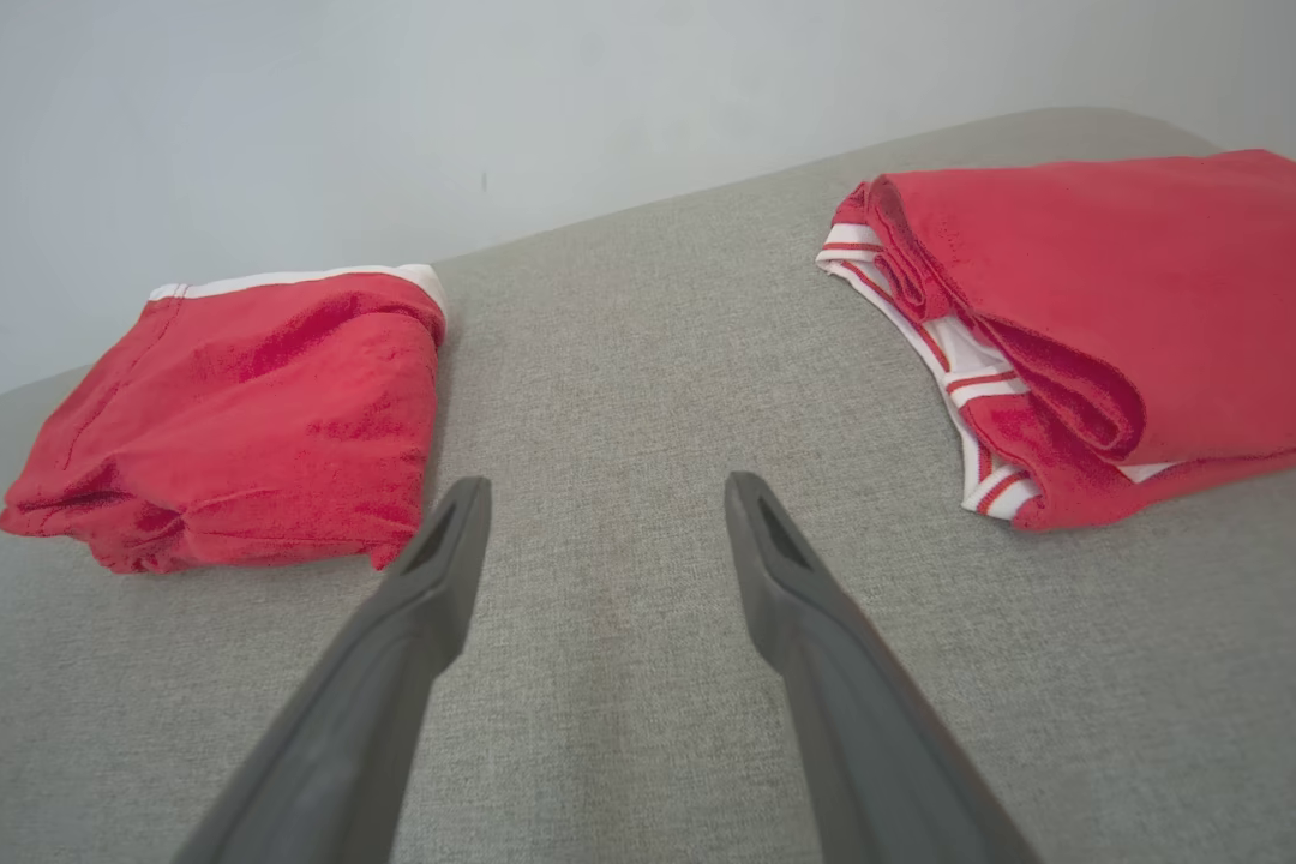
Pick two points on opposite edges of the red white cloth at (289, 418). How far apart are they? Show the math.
True size ≈ 16.4 cm
Endpoints: (45, 424), (433, 415)
Size in pixels = √((433 − 45)² + (424 − 415)²) = 388 px
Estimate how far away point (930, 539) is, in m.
0.18
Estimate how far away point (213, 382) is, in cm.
25.2
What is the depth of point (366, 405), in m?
0.23
